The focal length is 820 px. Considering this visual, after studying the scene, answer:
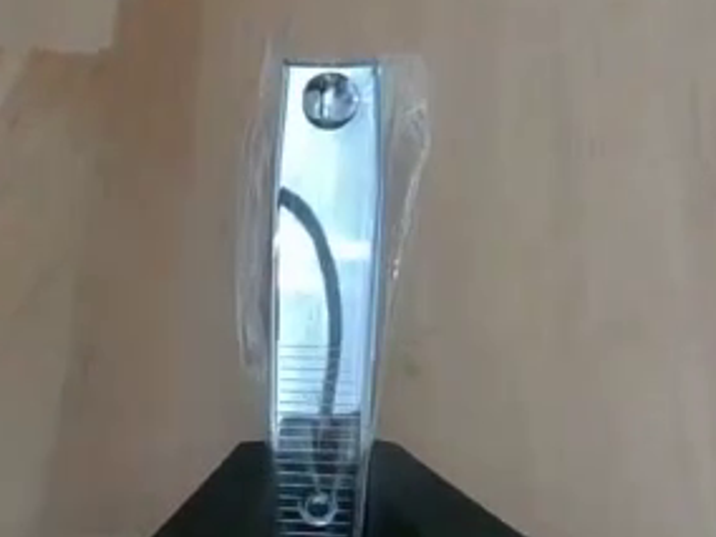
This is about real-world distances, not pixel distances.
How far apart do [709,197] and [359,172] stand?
6.0 cm

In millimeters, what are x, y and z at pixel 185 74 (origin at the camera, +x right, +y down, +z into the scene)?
(-29, -32, 136)

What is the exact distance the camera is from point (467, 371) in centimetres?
12.1

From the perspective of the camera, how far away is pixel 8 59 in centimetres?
13.4

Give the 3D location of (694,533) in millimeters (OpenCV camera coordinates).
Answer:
(45, 36, 116)

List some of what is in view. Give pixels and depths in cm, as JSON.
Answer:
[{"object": "wrapped nail clipper", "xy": [326, 308], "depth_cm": 10.8}]

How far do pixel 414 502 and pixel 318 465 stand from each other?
2.0 centimetres

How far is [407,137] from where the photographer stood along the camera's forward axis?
135 mm

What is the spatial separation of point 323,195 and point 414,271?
0.02 meters

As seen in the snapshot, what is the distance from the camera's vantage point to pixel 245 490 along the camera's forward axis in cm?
8.7

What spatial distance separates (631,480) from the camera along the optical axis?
0.386 ft

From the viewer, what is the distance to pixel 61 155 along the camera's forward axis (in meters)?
0.13

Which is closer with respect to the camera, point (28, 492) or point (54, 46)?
point (28, 492)

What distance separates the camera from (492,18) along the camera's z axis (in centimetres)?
14.7

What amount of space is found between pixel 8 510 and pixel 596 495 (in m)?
0.08

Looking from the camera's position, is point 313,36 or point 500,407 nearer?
point 500,407

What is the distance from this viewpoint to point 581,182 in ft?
0.45
